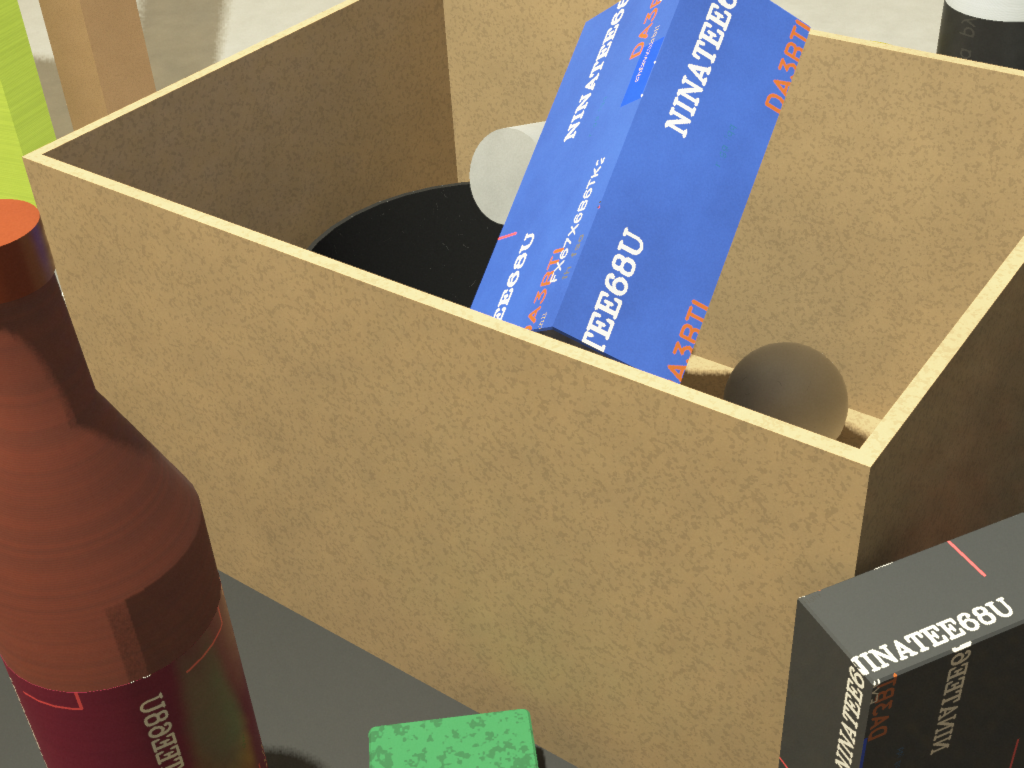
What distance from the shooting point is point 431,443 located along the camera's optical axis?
51.1 centimetres

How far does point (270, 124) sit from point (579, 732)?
35.5cm

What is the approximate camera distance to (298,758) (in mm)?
581

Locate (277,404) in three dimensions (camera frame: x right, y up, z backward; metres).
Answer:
(-0.101, -0.009, -0.563)

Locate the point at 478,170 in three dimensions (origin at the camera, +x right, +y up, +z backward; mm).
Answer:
(-17, 108, -663)

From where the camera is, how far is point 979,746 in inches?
16.47

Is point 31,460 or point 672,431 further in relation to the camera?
point 672,431

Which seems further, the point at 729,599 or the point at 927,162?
the point at 927,162

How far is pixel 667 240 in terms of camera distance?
511 millimetres

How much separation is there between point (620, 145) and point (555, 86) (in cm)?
27.1

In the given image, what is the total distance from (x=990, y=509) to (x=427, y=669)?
10.40 inches

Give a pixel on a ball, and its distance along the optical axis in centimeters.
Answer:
(791, 387), 67.9 centimeters

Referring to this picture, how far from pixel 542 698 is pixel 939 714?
0.664 ft

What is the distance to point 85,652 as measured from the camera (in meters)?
0.412

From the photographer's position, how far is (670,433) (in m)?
0.429

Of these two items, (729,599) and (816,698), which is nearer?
(816,698)

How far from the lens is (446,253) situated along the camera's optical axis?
0.781m

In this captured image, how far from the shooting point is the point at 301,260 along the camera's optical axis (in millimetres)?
500
